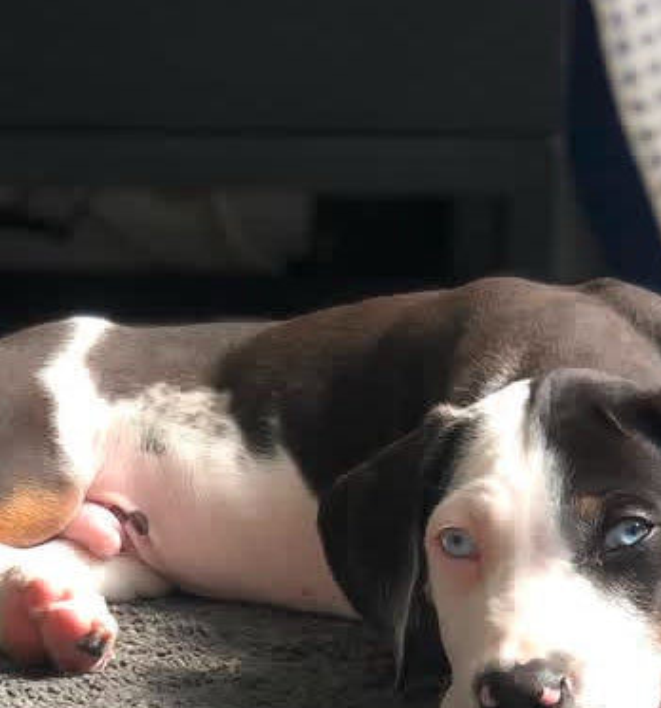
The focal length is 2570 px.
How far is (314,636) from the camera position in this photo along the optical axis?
2221 millimetres

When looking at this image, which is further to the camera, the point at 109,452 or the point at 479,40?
the point at 479,40

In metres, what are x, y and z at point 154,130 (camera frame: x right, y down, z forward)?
(-0.27, -0.35, 4.00)

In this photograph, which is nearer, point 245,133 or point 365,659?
point 365,659

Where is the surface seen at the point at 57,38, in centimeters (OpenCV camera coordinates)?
(-42, -48, 397)

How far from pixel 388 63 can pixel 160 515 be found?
176cm

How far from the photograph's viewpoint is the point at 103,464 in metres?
2.33

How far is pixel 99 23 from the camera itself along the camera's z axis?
3.97m

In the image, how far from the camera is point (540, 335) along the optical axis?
2145 millimetres

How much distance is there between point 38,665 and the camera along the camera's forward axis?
6.92 ft

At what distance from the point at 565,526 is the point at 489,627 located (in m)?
0.10

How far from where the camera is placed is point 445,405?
2.04 m

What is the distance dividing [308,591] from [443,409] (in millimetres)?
384

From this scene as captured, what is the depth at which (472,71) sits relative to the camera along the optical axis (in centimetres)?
399

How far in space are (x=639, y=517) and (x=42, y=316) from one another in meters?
2.69

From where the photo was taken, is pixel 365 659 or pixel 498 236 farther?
pixel 498 236

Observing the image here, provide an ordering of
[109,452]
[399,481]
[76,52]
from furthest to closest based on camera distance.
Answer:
[76,52], [109,452], [399,481]

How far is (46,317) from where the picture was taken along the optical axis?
433cm

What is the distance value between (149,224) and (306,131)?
3.36 feet

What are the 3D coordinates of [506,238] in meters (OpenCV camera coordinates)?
(0.27, -0.18, 4.01)

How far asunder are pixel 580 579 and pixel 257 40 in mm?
2275

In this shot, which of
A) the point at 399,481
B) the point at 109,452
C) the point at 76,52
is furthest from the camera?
the point at 76,52

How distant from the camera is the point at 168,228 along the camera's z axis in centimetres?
496
